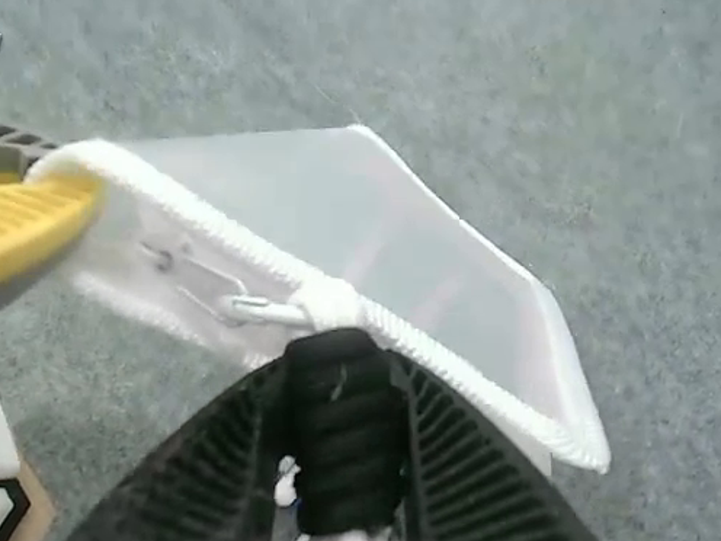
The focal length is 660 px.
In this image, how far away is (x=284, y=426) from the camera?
0.378 feet

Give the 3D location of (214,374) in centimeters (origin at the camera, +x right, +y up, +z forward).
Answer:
(-6.6, -4.7, 29.8)

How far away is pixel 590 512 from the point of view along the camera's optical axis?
0.293m

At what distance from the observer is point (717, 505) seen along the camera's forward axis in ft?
0.979

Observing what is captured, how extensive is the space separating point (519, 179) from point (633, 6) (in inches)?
5.33

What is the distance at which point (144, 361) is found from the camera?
0.296 m

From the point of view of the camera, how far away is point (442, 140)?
0.341 meters

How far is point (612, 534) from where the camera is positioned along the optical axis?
29.1cm

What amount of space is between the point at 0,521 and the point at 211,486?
0.724ft

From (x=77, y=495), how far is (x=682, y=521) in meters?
0.265

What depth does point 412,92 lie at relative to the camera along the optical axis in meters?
0.347

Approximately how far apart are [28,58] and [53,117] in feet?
0.111

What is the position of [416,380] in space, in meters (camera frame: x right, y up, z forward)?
(0.010, -0.020, 0.121)

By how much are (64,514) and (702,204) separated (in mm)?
340

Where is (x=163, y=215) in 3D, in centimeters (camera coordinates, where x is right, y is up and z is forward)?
(-4.1, 1.1, 13.9)

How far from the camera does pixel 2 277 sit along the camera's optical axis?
0.375 ft

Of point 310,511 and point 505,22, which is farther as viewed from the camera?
point 505,22

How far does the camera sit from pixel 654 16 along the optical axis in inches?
14.94

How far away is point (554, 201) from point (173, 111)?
7.72 inches

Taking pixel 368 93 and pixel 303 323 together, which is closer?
pixel 303 323

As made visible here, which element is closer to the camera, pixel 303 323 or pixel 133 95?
pixel 303 323
